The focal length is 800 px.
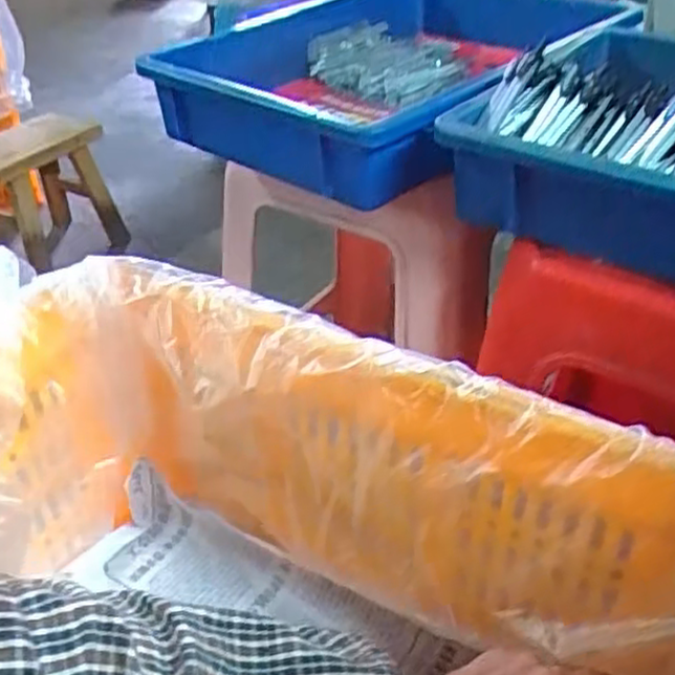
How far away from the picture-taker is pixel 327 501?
0.449 meters

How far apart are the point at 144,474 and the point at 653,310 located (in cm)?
35.2

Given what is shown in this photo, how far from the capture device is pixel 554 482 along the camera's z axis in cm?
35.0

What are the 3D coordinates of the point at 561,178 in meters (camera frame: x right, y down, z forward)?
(0.146, -0.103, 0.530)

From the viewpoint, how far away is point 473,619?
16.93 inches

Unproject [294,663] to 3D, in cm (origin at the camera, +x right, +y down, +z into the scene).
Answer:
(-1.8, 13.6, 32.6)

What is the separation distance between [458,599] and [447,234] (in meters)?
0.320

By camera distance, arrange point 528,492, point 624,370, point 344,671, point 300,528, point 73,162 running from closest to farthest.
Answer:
point 344,671, point 528,492, point 300,528, point 624,370, point 73,162

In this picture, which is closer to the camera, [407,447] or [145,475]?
[407,447]

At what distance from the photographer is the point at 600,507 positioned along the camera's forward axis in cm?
35.0

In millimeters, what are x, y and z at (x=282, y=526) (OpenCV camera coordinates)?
(-35, 120, 499)

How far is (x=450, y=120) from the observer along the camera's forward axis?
56.5 cm

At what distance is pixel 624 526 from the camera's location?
35.4 centimetres

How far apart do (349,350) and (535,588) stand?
6.04 inches

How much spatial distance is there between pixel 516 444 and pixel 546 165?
243 millimetres

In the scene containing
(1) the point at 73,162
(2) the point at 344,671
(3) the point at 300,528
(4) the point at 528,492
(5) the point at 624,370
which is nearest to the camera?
(2) the point at 344,671

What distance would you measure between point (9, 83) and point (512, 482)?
141.6 centimetres

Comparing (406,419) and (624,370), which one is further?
(624,370)

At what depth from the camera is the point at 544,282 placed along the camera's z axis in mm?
564

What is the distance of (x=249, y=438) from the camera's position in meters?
0.447

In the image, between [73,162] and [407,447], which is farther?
[73,162]

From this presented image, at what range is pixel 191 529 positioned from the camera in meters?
0.533

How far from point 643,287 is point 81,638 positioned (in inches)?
16.05
